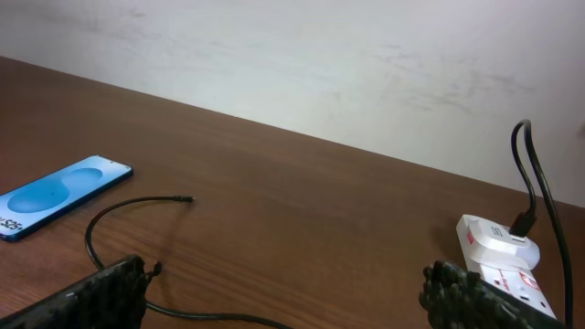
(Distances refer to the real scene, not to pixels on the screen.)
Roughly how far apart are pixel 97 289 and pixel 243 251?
0.868 ft

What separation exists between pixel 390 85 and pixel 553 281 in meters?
0.373

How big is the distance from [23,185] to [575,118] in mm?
820

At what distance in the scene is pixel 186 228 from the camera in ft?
1.134

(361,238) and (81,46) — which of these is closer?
(361,238)

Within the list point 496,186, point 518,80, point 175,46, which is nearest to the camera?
point 518,80

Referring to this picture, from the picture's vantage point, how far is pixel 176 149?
0.502 metres

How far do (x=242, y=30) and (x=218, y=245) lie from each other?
0.436m

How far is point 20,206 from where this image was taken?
0.321 metres

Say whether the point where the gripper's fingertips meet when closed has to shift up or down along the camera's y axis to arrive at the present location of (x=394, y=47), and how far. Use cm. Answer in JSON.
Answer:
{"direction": "up", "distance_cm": 23.8}

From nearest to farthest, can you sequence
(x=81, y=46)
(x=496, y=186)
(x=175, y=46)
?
(x=496, y=186) < (x=175, y=46) < (x=81, y=46)

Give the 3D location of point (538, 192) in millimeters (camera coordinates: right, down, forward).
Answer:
(478, 55, 564)

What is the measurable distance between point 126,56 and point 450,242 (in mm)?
746

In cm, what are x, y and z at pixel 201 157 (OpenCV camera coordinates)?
(-14.6, -1.0, 49.0)

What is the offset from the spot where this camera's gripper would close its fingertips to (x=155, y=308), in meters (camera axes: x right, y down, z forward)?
(-0.116, 0.091, 0.160)

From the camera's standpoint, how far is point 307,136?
0.638m

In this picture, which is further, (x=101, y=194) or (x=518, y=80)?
(x=518, y=80)

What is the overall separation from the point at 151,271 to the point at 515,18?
0.607 m

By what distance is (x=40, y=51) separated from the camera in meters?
0.738

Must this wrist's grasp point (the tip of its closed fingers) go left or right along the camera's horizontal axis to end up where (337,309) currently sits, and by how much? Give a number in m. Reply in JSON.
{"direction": "right", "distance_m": 0.046}

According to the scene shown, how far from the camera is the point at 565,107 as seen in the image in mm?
485

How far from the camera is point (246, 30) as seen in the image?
1.912 feet

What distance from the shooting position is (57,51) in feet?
2.375

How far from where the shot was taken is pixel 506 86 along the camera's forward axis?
495mm

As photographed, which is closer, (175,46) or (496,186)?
(496,186)

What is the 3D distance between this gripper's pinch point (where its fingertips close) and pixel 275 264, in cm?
23.7

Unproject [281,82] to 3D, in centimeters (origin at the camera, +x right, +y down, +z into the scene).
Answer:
(-1.8, -16.5, 60.8)
